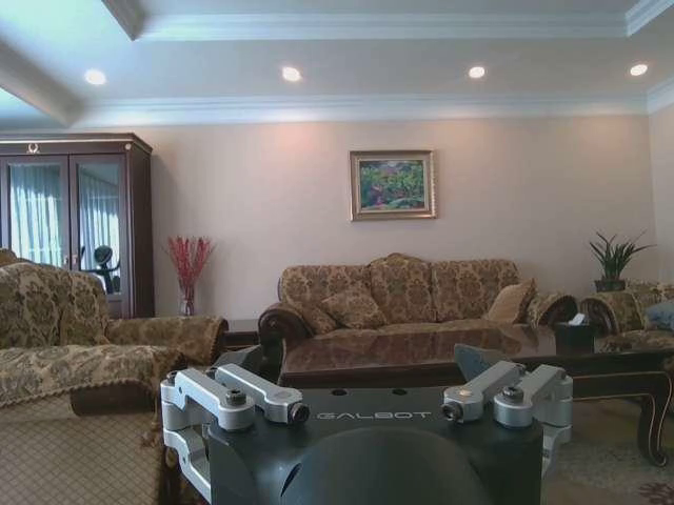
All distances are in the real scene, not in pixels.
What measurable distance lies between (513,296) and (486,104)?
1899mm

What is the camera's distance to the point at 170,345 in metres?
2.17

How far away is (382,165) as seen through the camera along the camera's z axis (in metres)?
3.81

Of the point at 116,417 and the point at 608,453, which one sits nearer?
the point at 116,417

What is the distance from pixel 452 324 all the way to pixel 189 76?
2876 mm

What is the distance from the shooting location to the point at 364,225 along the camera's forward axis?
379.2 centimetres

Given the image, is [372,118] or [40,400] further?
[372,118]

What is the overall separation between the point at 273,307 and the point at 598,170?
3.37 metres

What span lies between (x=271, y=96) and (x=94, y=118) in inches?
62.51

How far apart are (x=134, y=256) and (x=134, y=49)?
1.50 meters

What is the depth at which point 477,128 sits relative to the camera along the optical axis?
389.9 cm

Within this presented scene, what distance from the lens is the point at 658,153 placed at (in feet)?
12.86

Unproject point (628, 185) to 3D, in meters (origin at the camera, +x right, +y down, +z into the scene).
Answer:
(2.805, -0.706, 3.970)

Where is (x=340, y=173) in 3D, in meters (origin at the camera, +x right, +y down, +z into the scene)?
(0.023, -0.783, 3.797)

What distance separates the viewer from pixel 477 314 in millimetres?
3437

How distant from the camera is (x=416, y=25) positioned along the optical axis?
111.96 inches

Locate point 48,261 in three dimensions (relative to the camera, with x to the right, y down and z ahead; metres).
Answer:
(-2.246, 0.022, 3.193)

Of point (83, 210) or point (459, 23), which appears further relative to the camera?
point (83, 210)

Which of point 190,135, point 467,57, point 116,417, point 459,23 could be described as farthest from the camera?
point 190,135

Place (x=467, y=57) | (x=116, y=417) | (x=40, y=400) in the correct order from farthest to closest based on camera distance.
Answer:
(x=467, y=57)
(x=116, y=417)
(x=40, y=400)

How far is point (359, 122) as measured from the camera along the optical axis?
382.8 centimetres

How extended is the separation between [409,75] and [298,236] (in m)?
1.66

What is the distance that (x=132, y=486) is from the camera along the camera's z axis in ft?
4.58
